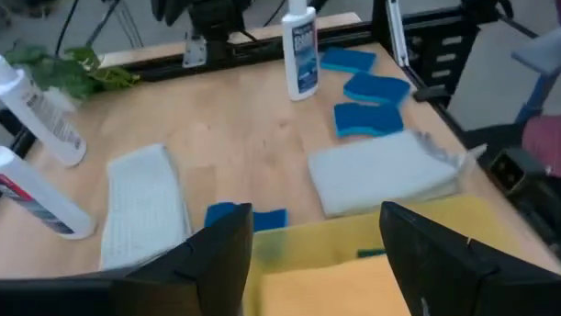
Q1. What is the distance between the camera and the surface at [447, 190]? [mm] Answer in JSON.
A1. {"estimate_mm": 370}

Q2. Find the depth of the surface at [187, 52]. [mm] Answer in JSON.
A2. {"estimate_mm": 684}

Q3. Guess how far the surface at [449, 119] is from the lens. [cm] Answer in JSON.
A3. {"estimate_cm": 47.6}

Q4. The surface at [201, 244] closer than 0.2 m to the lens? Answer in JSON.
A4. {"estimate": true}

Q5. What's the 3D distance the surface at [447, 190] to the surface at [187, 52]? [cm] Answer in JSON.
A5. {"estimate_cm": 59.8}

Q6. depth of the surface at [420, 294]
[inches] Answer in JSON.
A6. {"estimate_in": 3.1}

